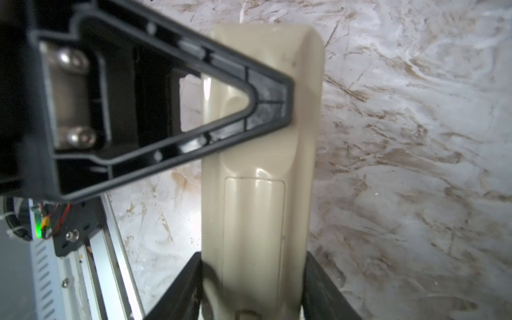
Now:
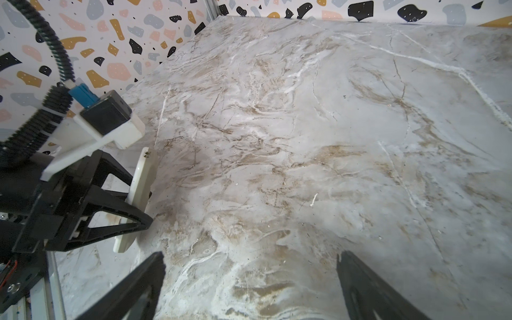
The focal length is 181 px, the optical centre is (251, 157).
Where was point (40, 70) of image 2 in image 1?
out of view
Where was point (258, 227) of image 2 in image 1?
[416, 278]
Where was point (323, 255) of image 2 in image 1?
out of view
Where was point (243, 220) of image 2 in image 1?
[389, 257]
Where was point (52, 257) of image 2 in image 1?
[109, 207]
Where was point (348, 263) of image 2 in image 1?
on the gripper
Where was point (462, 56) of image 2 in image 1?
out of view
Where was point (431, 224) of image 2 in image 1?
out of view
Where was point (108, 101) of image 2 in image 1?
moved
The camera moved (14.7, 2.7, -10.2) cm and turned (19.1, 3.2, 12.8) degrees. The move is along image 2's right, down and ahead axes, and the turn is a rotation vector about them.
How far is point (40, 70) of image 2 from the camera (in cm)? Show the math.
Match in image 1: out of view, so can't triangulate
Estimated depth ≈ 46.5 cm
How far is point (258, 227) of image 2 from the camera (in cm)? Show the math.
Match in image 1: (416, 278)
Lens distortion: small, but non-square pixels can throw off triangulation
Estimated depth ≈ 22.8 cm
